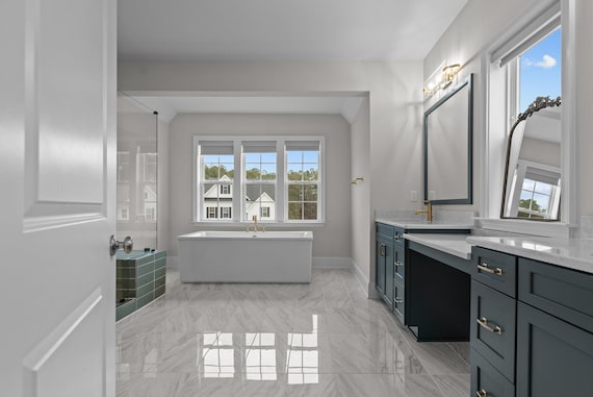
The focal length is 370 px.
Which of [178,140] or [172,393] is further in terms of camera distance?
[178,140]

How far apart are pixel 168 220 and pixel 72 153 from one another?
18.7ft

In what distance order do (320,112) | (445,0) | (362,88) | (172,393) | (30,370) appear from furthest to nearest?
1. (320,112)
2. (362,88)
3. (445,0)
4. (172,393)
5. (30,370)

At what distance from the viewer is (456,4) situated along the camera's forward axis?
120 inches

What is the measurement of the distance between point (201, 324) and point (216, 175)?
349 cm

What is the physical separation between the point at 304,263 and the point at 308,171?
6.51ft

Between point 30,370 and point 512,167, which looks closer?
point 30,370

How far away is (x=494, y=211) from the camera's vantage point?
2.65 meters

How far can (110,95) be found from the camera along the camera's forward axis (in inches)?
41.3

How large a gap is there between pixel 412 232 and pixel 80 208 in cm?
259

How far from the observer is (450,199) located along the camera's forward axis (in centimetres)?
331

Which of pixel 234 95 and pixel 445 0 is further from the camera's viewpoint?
pixel 234 95

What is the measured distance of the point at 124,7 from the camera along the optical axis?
125 inches

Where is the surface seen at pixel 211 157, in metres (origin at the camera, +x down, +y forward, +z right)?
(-0.69, 6.34, -1.45)

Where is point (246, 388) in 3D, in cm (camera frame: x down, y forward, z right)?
(110, 212, -29)

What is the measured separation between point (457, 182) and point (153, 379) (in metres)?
2.77

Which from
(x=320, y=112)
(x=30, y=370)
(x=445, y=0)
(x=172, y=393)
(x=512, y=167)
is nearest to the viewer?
(x=30, y=370)

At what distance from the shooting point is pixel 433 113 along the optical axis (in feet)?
12.4

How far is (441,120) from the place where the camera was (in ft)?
11.6

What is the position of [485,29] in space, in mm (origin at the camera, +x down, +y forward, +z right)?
(-1250, 2705, 1402)

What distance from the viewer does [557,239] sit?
1819 millimetres

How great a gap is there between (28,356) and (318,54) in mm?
3994

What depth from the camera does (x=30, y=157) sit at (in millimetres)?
592
